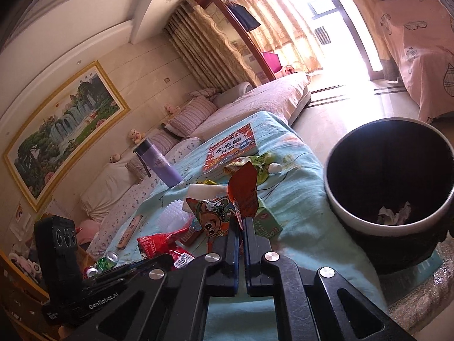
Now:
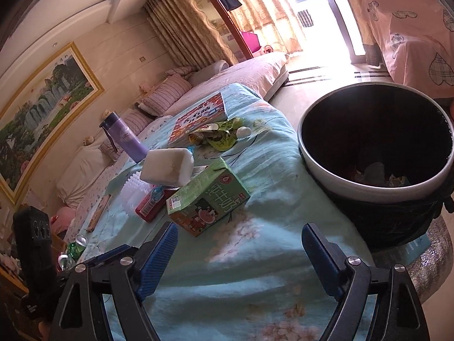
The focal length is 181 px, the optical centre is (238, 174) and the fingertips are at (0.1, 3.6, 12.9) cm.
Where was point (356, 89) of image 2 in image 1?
[376, 127]
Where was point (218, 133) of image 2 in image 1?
[252, 167]
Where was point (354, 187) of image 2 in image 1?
[369, 226]
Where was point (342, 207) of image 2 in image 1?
[357, 241]
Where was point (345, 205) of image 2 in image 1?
[360, 239]
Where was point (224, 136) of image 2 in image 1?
[257, 170]
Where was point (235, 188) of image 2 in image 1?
[271, 223]
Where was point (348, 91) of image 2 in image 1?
[368, 130]
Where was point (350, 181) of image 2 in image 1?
[366, 221]
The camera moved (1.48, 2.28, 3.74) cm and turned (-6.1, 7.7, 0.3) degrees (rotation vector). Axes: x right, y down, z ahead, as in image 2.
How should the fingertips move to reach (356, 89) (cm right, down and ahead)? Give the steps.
Match in image 1: (376, 127)
Lens distortion: too large to triangulate
Estimated depth ≈ 20.7 cm
Right of the camera ≈ 18.0 cm
Down from the camera ≈ -13.0 cm
Offset = (right, down, depth) − fingertips = (18.0, -13.0, 20.7) − (0.1, 3.6, 12.9) = (17.9, -16.6, 7.8) cm
Between the fingers? no
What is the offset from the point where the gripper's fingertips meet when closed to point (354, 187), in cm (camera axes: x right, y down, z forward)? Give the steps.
Match in image 1: (369, 226)
Lens distortion: too large to triangulate
Estimated depth ≈ 11.8 cm
Right of the camera ≈ 8.9 cm
Down from the camera ≈ 1.0 cm
Offset = (right, down, depth) − fingertips = (8.9, 1.0, 11.8) − (0.1, 3.6, 12.9) = (8.8, -2.6, -1.1) cm
Between the fingers? no
